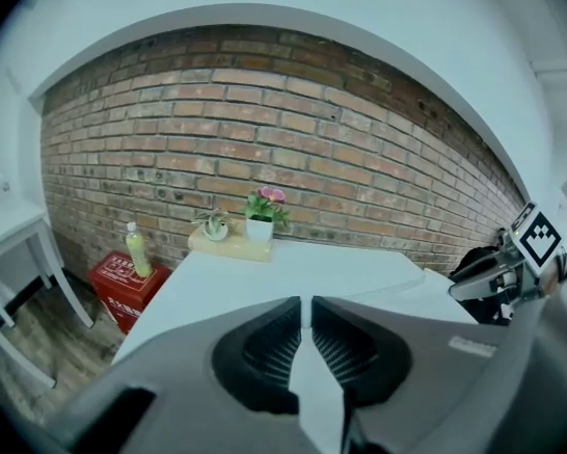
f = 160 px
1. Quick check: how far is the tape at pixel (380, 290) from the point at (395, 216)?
13.0 inches
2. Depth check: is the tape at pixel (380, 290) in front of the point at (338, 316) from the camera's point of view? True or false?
False
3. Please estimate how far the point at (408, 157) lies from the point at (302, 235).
19.8 inches
